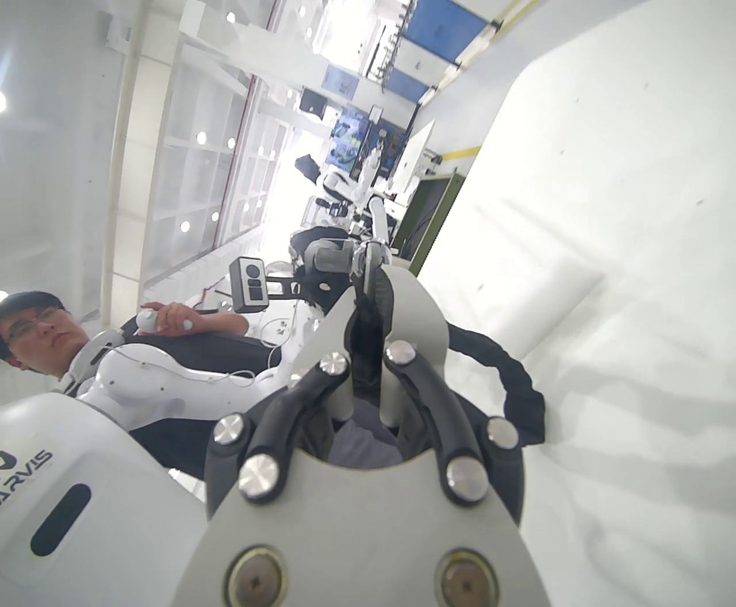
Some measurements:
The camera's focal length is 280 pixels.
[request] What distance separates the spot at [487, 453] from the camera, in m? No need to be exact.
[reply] 0.07
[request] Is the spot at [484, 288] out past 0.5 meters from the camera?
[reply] nope
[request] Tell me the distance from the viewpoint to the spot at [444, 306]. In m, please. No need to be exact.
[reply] 0.46
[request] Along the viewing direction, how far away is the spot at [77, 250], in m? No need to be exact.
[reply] 3.92
